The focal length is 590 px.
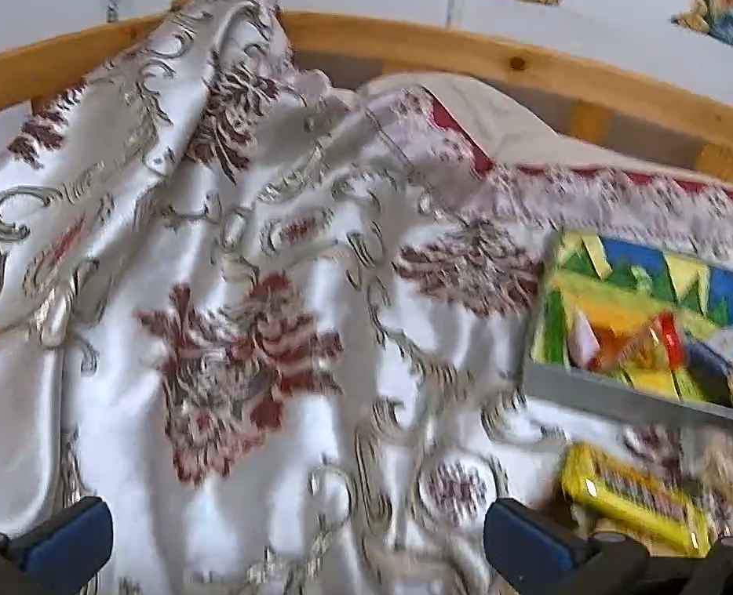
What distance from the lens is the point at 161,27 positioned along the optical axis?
0.54 meters

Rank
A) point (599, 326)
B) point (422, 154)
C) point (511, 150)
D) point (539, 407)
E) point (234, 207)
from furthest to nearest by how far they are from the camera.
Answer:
point (511, 150) → point (422, 154) → point (234, 207) → point (599, 326) → point (539, 407)

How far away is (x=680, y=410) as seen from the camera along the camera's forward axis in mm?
382

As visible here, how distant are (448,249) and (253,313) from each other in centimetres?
25.5

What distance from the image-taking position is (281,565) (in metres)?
0.26

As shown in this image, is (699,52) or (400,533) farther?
(699,52)

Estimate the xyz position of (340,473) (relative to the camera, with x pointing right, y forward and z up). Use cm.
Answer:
(-1.3, 30.1, -9.3)

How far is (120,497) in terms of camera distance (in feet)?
0.84

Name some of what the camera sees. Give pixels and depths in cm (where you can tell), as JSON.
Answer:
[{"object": "yellow packet", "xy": [636, 501], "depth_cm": 30.6}, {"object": "shallow grey tray", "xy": [687, 401]}, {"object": "bedspread", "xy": [216, 305], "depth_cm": 44.4}, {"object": "orange-red packet", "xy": [643, 347], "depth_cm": 44.4}]

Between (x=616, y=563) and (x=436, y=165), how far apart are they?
1.928 feet

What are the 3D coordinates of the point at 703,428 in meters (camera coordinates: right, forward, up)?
(0.254, 0.373, -0.089)

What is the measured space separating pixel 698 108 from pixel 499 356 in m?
0.51

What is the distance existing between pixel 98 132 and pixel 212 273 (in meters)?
0.16

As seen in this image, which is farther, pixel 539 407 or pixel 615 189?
pixel 615 189

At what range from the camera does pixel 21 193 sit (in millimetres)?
372

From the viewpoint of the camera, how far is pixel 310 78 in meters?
0.65

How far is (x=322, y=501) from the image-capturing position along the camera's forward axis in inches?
11.38

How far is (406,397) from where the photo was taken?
0.40 meters
